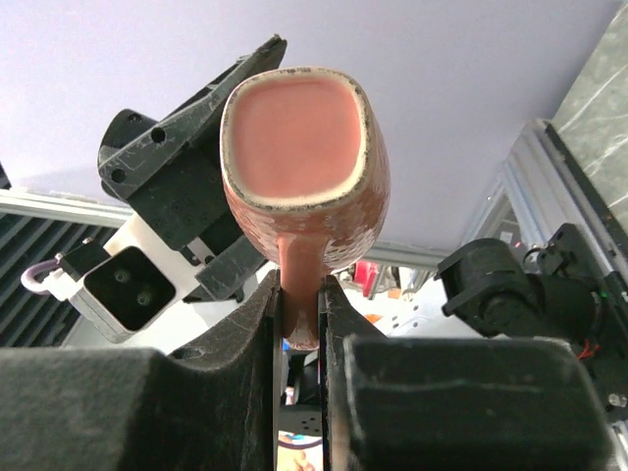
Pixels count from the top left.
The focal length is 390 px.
Comparing the spot at (314, 139) and the spot at (470, 295), the smaller distance from the camera belongs to the spot at (314, 139).
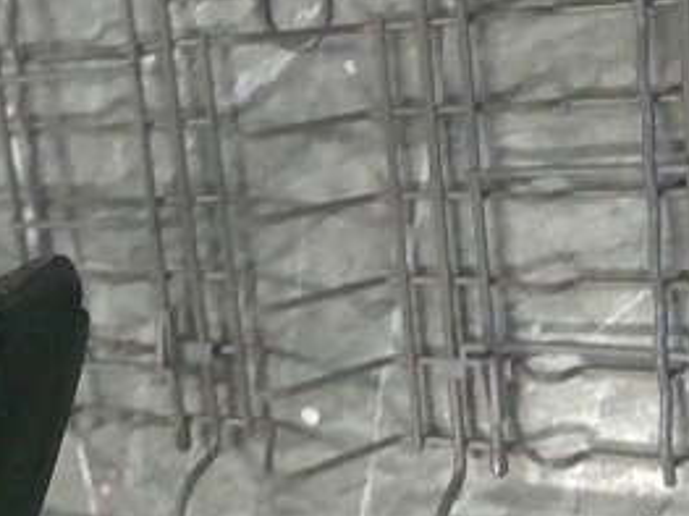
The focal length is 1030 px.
Comparing the spot at (603, 171) and the spot at (357, 357), the smaller distance from the camera belongs to the spot at (603, 171).
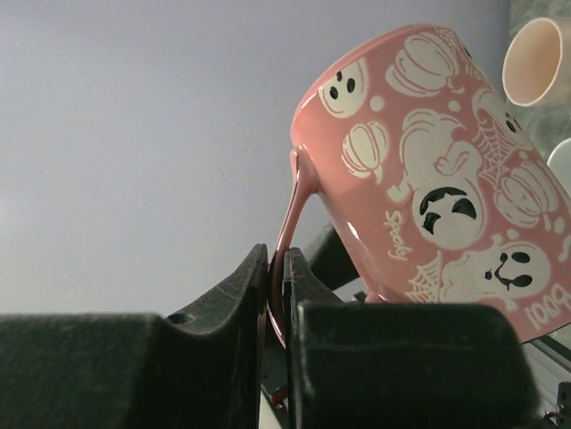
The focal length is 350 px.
Comparing the spot at (307, 147) and the spot at (166, 76), the smaller distance from the camera belongs to the spot at (307, 147).
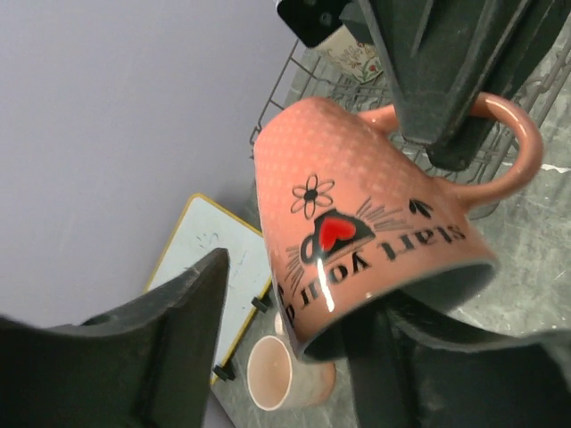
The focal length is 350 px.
Comparing the spot at (268, 92) and the spot at (144, 406), the smaller distance from the camera belongs to the spot at (144, 406).
